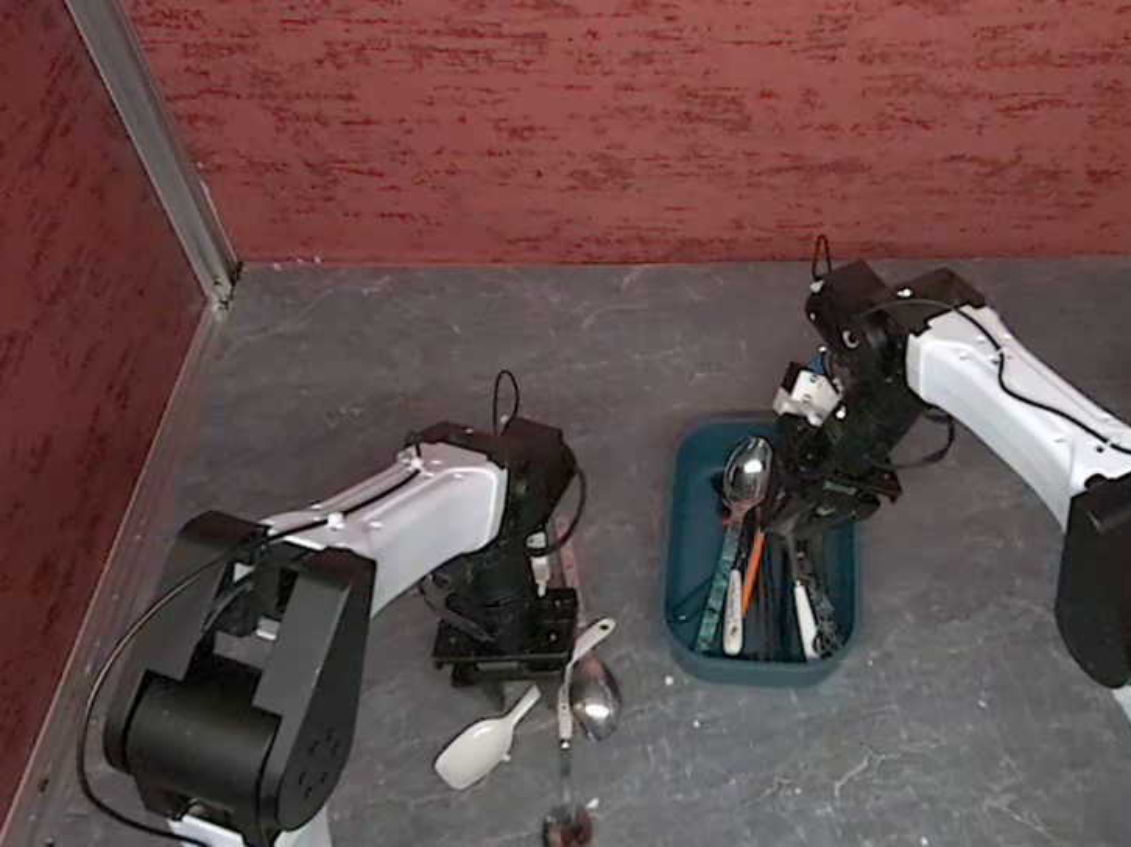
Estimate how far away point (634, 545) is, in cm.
101.2
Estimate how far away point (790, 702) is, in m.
0.925
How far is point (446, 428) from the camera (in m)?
0.736
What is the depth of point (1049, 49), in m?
1.051
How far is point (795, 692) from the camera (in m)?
0.928
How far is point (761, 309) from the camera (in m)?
1.215
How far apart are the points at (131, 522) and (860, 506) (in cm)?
70.5
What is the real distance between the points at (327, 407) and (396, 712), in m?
0.336
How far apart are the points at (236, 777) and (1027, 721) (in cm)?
63.6
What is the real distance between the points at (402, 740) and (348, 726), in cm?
39.0
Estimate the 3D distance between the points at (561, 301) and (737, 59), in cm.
32.2
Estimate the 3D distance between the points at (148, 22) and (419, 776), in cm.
71.4
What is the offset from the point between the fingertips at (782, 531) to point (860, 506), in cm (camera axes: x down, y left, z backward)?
-2.8, -5.9, 5.7
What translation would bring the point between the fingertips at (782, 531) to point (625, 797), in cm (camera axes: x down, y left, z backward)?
19.5, 12.7, 8.4
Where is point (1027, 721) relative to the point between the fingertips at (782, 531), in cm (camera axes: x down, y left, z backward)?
14.8, -19.6, 4.3
